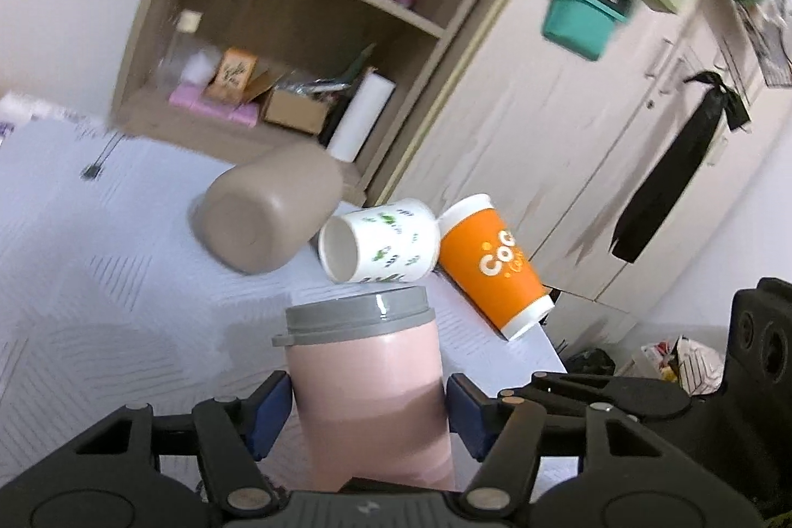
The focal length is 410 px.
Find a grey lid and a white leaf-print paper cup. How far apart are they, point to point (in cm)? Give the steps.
Grey lid: pixel (359, 315), depth: about 12.5 cm
White leaf-print paper cup: pixel (380, 241), depth: about 30.2 cm
Difference in the image plane: about 4.4 cm
Depth difference = 30.2 - 12.5 = 17.7 cm
Total distance = sqrt(difference in the image plane^2 + depth difference^2) = sqrt(4.4^2 + 17.7^2) = 18.2 cm
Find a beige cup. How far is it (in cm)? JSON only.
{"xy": [268, 211], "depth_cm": 24.0}
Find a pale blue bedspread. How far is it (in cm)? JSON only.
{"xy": [61, 304], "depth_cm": 18.0}
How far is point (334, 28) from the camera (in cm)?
75.4
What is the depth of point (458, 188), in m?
0.706
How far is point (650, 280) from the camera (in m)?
1.077
